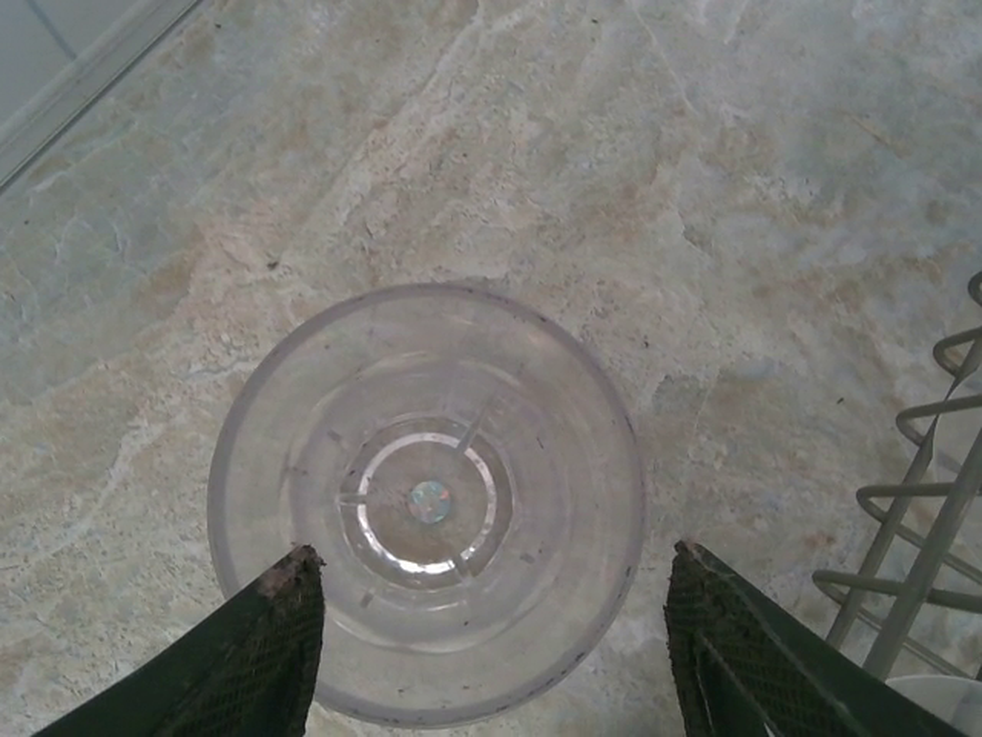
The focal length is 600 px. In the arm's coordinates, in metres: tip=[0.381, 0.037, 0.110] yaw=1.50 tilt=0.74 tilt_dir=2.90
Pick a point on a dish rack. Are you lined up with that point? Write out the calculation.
Dish rack: at (921, 507)
Going straight down, the gripper lands at: (448, 549)
Gap right in the picture ≈ 0.176 m
Gap up in the picture ≈ 0.011 m
Picture right, in the arm's axes = (cos(yaw), sin(yaw)) = (cos(1.50), sin(1.50)) = (0.071, 0.997)
Picture up, in the arm's axes = (-sin(yaw), cos(yaw)) = (-0.997, 0.071)
Move = gap right × picture right + gap up × picture up = 0.176 × (0.071, 0.997) + 0.011 × (-0.997, 0.071) = (0.002, 0.176) m
Goal = tip + move = (0.381, 0.037) + (0.002, 0.176) = (0.383, 0.213) m
Length of the move = √(0.002² + 0.176²) = 0.176 m
Lined up (within 0.02 m)? 0.176 ≥ 0.02, so no
